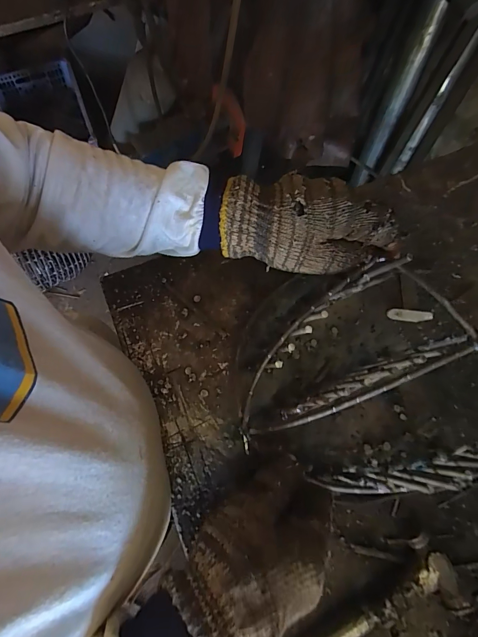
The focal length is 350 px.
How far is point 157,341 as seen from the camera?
1.239ft

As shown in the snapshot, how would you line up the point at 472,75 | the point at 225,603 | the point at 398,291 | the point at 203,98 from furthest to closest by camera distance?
the point at 203,98 > the point at 472,75 > the point at 398,291 > the point at 225,603

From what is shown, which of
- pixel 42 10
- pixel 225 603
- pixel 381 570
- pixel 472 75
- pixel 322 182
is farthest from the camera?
pixel 472 75

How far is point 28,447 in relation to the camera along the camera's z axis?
17.8 centimetres

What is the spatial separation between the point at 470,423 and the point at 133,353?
357 millimetres

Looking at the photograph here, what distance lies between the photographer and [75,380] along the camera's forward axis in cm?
22.6

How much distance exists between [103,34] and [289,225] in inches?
59.86

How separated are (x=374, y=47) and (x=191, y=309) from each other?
121.1cm

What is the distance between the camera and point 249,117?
992 millimetres

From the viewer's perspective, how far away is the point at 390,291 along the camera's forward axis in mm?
424

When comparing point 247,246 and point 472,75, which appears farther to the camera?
point 472,75

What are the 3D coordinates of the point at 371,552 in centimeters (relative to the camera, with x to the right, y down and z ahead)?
(11.6, 20.6, 36.0)

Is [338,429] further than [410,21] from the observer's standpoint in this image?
No

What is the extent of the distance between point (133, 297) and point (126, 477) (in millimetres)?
190

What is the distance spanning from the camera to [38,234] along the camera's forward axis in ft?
0.959

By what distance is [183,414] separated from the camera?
36.7 cm

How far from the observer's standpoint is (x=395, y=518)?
14.76 inches

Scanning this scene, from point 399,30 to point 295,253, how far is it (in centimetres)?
109.6

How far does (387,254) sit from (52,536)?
0.318 meters

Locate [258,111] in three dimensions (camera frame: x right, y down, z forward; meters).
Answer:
(0.054, -0.606, 0.961)

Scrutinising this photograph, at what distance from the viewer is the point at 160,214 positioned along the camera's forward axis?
0.972 feet

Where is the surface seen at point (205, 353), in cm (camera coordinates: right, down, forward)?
(-3.8, 3.4, 38.2)

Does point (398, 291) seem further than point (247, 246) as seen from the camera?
Yes
